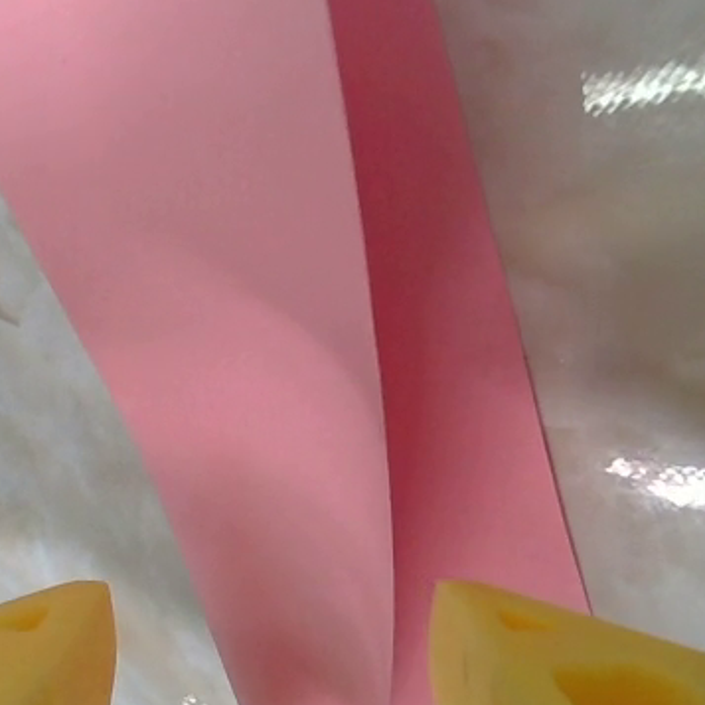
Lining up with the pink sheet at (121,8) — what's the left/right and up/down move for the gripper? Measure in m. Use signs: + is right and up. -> -0.028, 0.062
